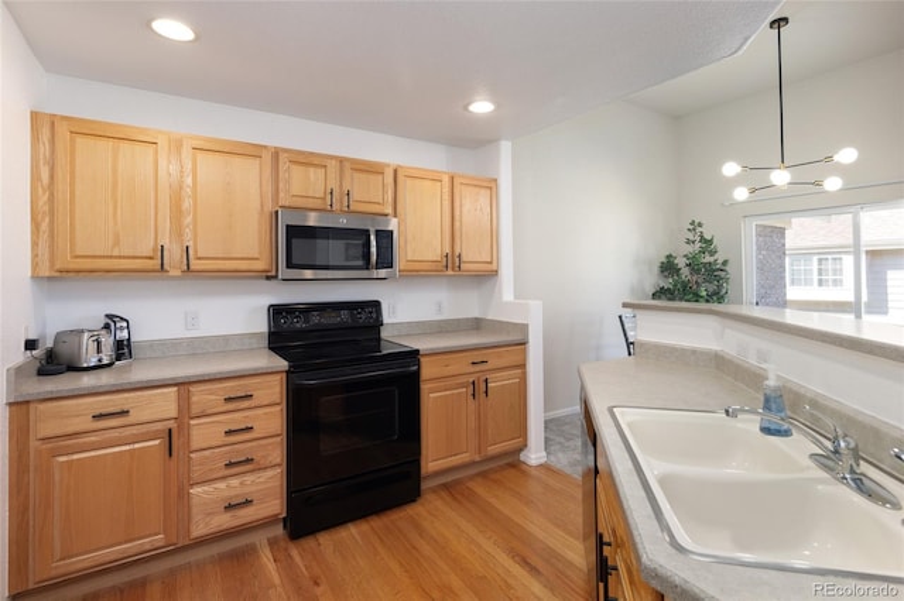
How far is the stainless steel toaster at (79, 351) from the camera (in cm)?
203.3
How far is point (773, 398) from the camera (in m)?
1.27
